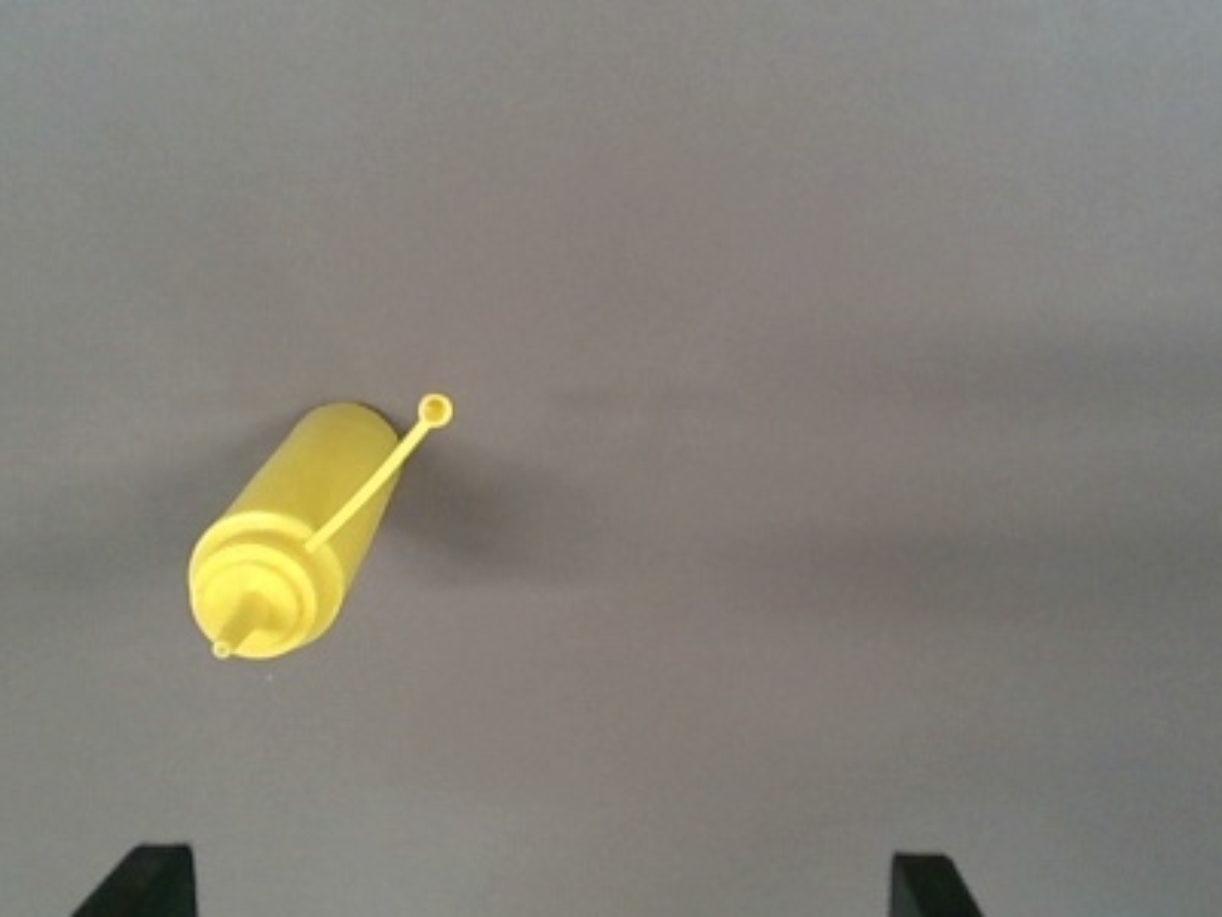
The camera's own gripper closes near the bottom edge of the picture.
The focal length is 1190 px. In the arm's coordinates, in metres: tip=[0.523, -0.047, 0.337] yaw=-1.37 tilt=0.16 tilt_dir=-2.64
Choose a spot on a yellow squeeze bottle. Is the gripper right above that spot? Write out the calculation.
Yellow squeeze bottle: pixel (273, 567)
Going straight down, the gripper lands at: (557, 374)
Offset right in the image ~ -0.086 m
Offset up in the image ~ -0.026 m
Image right, in the arm's axes = (cos(yaw), sin(yaw)) = (cos(-1.37), sin(-1.37)) = (0.199, -0.980)
Image up, in the arm's axes = (-sin(yaw), cos(yaw)) = (0.980, 0.199)
Move = offset right * image right + offset up * image up = -0.086 * (0.199, -0.980) + (-0.026) * (0.980, 0.199) = (-0.043, 0.079) m
New position = tip + move = (0.523, -0.047) + (-0.043, 0.079) = (0.480, 0.032) m
Length of the move = sqrt((-0.043)**2 + 0.079**2) = 0.090 m
Lined up (within 0.02 m)? 0.090 >= 0.02, so no
